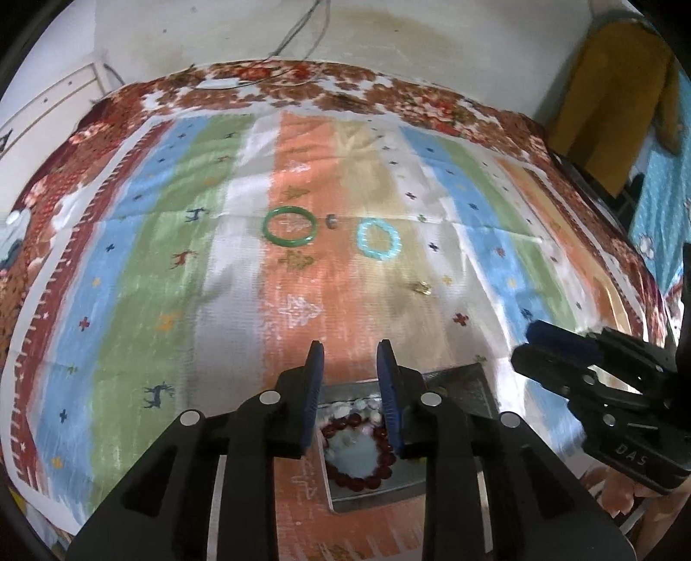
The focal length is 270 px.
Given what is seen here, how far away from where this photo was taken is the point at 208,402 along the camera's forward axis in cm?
19.0

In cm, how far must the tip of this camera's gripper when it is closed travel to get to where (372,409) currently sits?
11.7

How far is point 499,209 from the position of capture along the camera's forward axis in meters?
0.492

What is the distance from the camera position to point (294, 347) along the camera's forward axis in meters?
0.247

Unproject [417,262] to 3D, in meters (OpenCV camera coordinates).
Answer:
(0.090, -0.031, 0.345)

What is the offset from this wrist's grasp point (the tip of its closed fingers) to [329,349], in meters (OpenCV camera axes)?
(-0.020, 0.028, 0.123)

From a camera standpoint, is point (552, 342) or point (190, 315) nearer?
point (552, 342)

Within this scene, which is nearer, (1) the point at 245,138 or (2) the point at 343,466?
(2) the point at 343,466

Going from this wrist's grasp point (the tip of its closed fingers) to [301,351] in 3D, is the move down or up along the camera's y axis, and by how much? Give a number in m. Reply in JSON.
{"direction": "down", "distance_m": 0.029}

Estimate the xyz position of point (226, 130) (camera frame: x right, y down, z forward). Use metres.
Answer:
(-0.273, -0.341, 0.466)

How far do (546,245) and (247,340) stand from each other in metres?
0.600

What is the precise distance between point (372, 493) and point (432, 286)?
24.8 centimetres

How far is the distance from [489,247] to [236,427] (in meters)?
0.441

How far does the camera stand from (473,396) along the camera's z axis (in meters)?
0.181

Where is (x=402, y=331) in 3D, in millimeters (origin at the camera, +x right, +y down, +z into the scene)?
(56, 50, 281)

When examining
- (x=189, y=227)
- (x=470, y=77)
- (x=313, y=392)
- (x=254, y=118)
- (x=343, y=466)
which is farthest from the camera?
(x=470, y=77)

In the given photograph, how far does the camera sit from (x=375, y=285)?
0.311 m

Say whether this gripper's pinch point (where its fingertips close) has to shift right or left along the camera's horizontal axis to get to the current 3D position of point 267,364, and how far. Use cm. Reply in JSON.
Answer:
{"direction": "left", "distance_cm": 7.7}

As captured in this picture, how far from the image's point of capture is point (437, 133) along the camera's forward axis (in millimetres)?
678

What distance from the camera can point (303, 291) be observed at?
0.933ft

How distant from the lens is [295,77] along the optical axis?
68.2cm

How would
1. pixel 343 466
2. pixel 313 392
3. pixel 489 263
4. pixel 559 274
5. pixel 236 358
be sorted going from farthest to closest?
pixel 559 274, pixel 489 263, pixel 236 358, pixel 343 466, pixel 313 392

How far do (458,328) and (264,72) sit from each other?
970 millimetres

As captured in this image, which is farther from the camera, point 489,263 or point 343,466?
point 489,263

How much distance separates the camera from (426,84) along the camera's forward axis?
2.698ft

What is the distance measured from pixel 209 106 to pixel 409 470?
86.5cm

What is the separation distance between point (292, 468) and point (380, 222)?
32.4 centimetres
